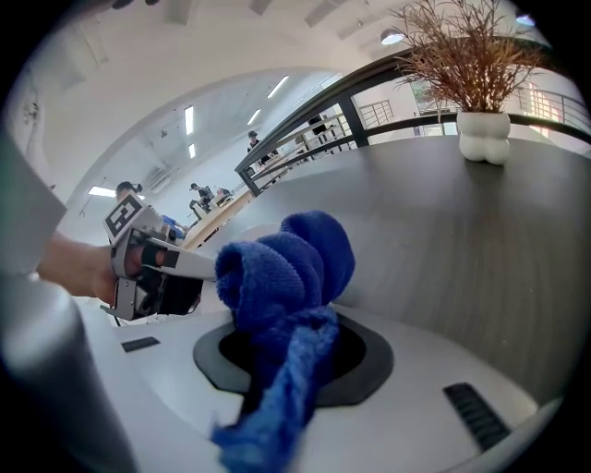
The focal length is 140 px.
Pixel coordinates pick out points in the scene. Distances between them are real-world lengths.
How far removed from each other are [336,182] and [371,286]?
266 millimetres

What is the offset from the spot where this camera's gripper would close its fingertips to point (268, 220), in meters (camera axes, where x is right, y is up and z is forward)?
(-0.064, 0.088, 0.247)

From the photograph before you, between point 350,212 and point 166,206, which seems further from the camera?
point 166,206

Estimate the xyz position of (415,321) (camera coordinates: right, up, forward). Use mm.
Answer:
(81, -60, 68)

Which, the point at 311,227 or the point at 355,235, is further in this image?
the point at 355,235

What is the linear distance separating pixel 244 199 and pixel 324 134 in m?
3.022

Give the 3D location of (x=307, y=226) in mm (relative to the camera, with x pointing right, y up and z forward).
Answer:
(8, 5, 93)

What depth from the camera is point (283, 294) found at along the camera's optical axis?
67 mm

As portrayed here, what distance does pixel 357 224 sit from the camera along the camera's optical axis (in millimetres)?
176

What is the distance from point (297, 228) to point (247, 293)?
5.0cm

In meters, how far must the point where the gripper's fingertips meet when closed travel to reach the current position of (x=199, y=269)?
0.096

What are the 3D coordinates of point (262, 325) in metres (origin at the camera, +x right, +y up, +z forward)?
(-0.017, -0.048, 0.064)

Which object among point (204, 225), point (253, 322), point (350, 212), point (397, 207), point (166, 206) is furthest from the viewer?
point (166, 206)

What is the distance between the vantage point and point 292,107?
4.074 m

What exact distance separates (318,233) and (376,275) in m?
0.071

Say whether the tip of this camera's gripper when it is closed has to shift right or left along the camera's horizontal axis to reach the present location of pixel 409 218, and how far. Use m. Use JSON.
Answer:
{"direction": "right", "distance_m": 0.139}

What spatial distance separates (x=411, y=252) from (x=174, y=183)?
19.965 feet

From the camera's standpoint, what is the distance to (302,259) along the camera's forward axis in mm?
76

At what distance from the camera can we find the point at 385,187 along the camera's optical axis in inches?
7.87

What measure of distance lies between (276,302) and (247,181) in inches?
69.71

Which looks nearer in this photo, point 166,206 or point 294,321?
point 294,321

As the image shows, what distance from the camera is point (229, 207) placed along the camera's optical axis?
3.589ft

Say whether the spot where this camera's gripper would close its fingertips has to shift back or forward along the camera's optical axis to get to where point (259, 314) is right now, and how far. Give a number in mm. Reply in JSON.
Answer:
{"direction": "back", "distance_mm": 42}

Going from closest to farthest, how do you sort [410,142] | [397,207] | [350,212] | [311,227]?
[311,227] → [397,207] → [350,212] → [410,142]

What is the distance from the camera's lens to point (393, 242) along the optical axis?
0.126 m

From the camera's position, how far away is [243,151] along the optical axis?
16.732 ft

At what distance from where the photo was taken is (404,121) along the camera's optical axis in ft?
1.120
